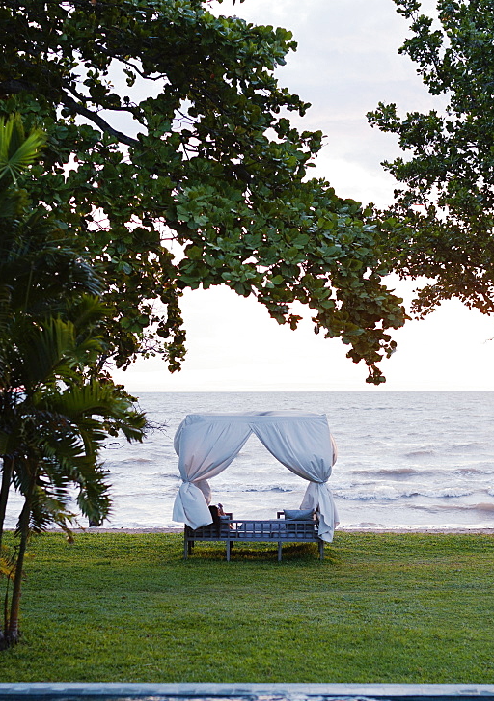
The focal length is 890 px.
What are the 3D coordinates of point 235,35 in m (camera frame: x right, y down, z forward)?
(-0.09, -2.68, 7.50)

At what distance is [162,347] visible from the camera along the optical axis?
1125cm

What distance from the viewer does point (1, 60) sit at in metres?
8.06

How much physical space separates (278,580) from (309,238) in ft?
21.0

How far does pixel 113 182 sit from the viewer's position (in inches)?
282

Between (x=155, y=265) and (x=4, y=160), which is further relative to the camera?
(x=155, y=265)

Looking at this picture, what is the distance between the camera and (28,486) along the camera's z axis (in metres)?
7.02

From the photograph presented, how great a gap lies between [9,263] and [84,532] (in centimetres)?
1083

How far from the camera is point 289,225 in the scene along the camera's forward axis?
23.7ft

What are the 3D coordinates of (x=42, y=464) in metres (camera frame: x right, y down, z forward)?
(-1.62, 0.91, 7.08)

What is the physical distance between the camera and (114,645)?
26.2 feet

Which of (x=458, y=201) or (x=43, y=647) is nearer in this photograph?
(x=43, y=647)

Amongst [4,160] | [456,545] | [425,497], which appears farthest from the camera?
[425,497]

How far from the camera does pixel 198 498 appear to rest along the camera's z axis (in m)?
13.4

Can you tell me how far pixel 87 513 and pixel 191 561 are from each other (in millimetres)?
7023

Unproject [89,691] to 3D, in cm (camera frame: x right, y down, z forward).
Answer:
(-109, 236, 615)

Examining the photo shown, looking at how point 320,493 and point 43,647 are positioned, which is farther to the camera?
point 320,493

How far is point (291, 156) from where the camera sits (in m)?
7.65

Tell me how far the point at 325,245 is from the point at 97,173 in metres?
1.97

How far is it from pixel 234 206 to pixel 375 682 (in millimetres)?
3806

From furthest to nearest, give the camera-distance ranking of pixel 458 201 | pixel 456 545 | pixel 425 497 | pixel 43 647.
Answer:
pixel 425 497 > pixel 456 545 > pixel 458 201 > pixel 43 647

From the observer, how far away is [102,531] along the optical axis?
17.1 m

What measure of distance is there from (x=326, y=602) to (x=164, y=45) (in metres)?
6.27
